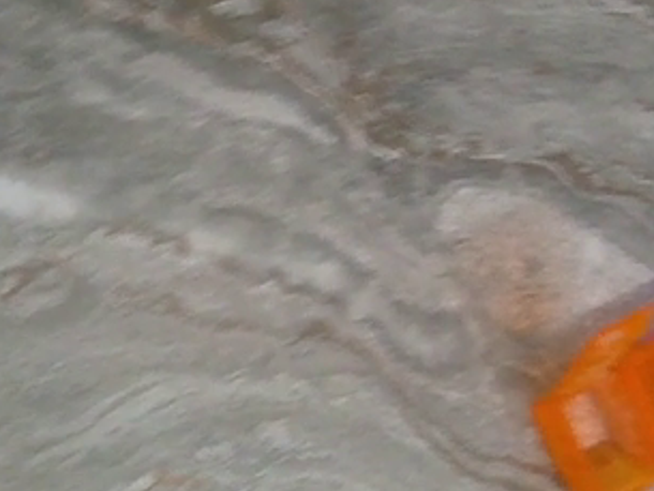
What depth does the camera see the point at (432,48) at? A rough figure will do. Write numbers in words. Three hundred eleven millimetres.
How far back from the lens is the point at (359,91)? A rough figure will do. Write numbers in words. Two hundred ninety-eight millimetres.
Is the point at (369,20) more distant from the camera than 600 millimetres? No.
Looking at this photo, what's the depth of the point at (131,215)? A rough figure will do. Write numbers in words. Two hundred sixty-four millimetres.
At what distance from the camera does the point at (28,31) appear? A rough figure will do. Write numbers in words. Two hundred sixty-six millimetres.
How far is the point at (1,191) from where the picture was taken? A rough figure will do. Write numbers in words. Two hundred fifty-four millimetres.
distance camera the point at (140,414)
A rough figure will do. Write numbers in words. Two hundred fifty-four millimetres.
